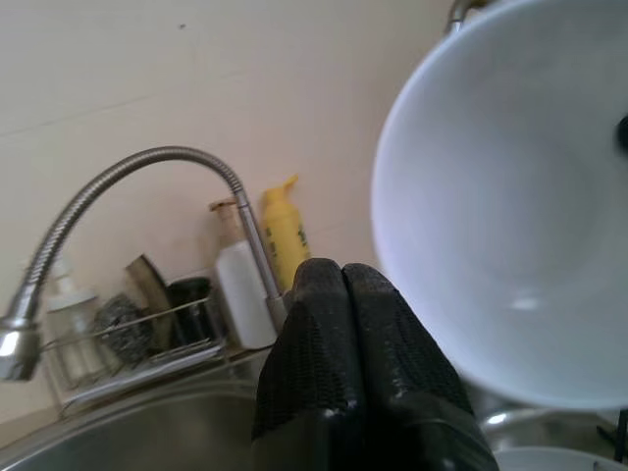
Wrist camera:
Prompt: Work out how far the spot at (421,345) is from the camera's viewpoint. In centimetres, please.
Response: 6.4 cm

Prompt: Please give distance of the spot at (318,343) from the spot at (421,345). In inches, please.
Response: 0.6 in

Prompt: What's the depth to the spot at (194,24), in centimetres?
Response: 53.0 cm

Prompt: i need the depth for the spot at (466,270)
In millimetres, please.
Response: 148 mm

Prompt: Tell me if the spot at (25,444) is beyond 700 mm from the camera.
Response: no

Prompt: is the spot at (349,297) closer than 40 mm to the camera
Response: no

